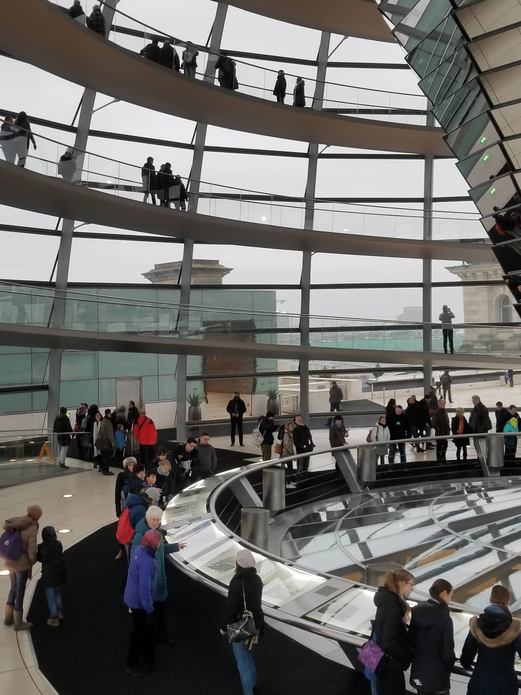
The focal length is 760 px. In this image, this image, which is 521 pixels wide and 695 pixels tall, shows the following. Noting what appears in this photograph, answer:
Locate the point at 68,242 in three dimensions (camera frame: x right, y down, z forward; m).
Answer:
(-6.03, -3.33, 23.64)

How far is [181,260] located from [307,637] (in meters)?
19.6

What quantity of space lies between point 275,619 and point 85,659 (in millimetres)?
2479

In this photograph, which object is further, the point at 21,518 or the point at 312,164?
the point at 312,164

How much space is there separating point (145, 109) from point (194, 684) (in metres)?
21.3

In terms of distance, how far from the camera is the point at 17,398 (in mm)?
23594

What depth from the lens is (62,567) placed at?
940cm

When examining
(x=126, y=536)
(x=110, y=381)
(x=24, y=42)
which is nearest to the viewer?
(x=126, y=536)

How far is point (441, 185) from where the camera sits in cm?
2919

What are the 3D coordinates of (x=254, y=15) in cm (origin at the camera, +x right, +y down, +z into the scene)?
(-22, -1237, 2732)

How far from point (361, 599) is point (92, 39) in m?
16.0

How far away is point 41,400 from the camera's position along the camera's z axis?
24.2 m

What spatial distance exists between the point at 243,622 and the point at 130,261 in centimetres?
2021

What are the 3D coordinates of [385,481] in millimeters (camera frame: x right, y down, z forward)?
(2909, 3082, 18108)

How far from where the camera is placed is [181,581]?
31.7ft

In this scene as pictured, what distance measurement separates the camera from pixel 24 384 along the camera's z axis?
78.3 feet

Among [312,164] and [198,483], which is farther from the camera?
[312,164]

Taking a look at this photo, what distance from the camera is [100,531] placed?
13.7 m

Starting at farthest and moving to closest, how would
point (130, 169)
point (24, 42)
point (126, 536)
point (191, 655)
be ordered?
point (130, 169) > point (24, 42) > point (126, 536) > point (191, 655)

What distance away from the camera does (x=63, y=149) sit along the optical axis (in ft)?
68.8

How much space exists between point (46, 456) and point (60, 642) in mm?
11633

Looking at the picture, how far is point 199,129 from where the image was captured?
1029 inches

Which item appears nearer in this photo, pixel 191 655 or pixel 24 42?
pixel 191 655
